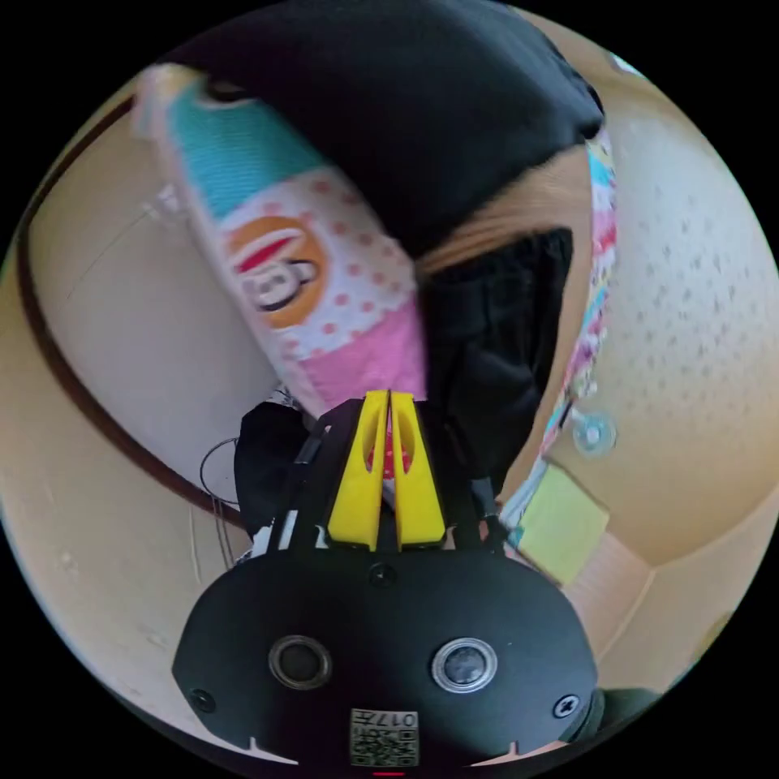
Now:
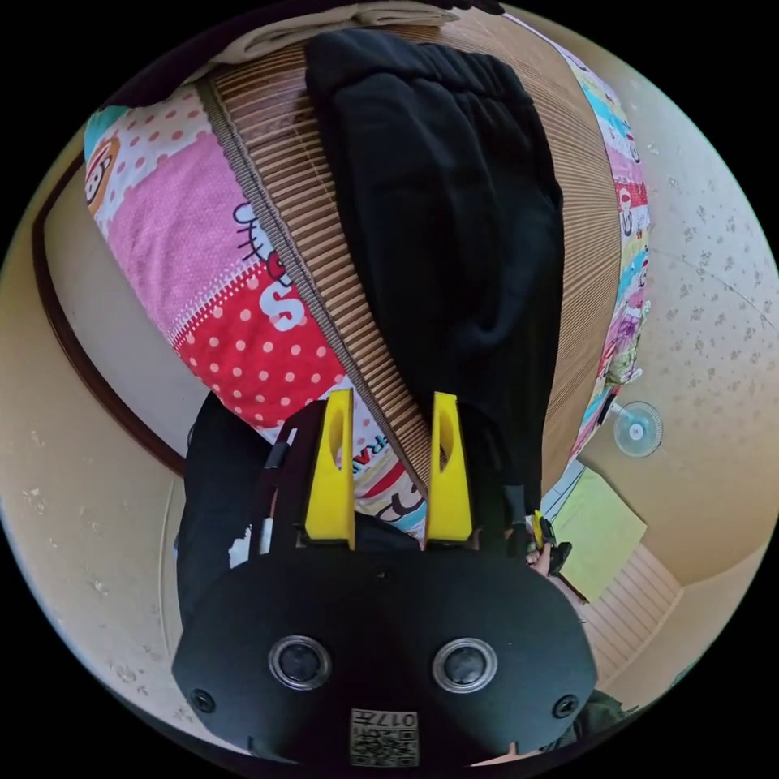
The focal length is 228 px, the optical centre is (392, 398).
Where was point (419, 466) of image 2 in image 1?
hidden
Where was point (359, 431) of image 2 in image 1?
hidden
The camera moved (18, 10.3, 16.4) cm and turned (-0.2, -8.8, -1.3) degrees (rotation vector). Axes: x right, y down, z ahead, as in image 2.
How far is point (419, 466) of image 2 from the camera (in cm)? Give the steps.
Same point in image 1: hidden, so can't triangulate
Estimated depth ≈ 33.1 cm
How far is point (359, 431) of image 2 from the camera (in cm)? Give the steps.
Same point in image 1: hidden, so can't triangulate
Estimated depth ≈ 24.1 cm
